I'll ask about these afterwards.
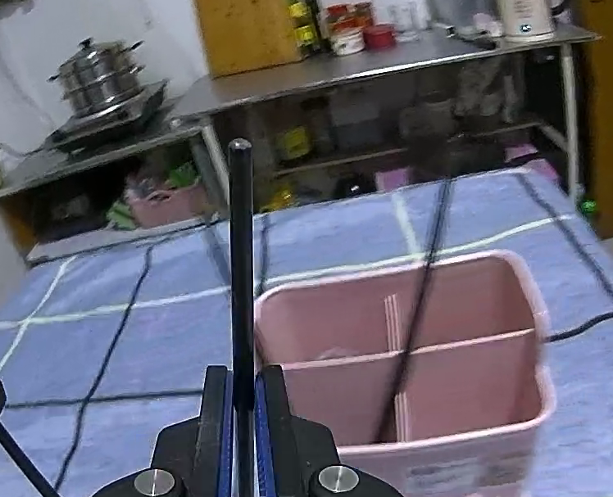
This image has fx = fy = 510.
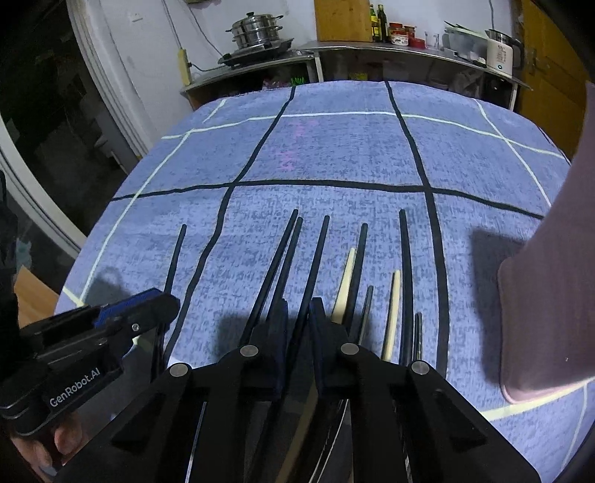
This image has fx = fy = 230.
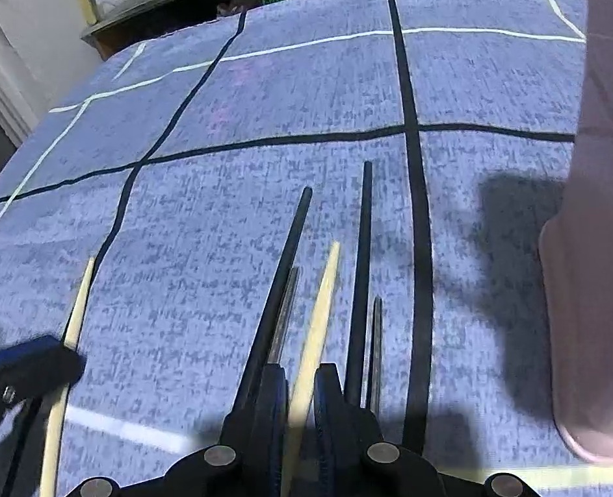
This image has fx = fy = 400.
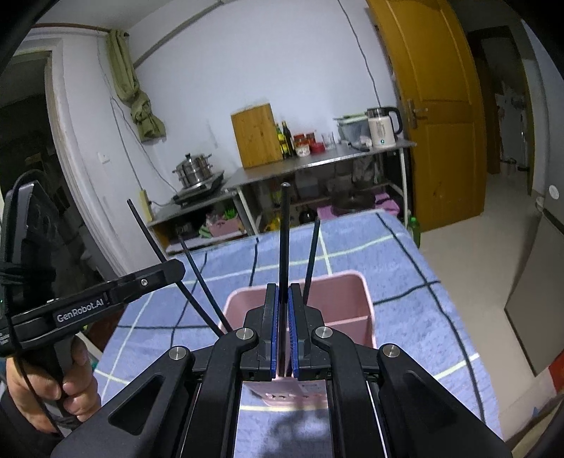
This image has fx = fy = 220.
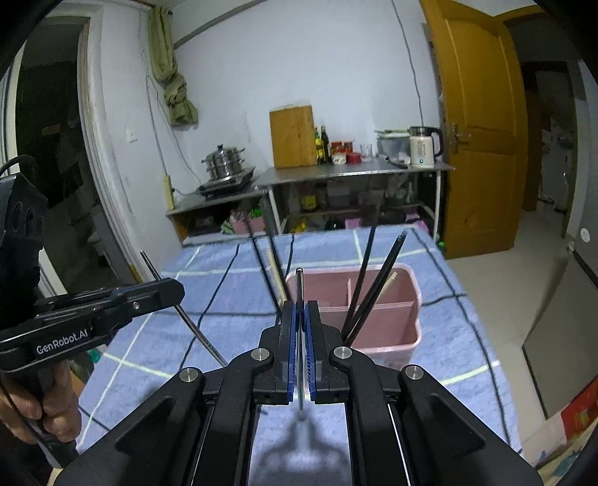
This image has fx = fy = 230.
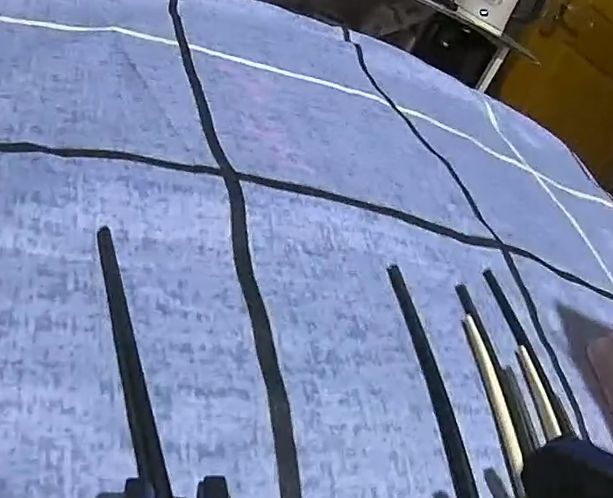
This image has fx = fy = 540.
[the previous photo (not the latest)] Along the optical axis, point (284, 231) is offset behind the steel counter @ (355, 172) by 33.1 cm.
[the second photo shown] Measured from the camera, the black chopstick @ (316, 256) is 14.4 cm away.
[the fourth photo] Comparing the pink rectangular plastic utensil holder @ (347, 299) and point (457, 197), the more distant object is point (457, 197).
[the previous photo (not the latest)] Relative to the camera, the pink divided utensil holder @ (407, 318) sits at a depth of 23.2 cm.
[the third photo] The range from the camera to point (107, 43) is 112.4 cm.
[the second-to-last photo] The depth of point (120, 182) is 98.8 cm.
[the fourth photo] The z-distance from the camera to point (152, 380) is 5.1 cm.
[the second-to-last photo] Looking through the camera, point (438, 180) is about 111.0 cm away.
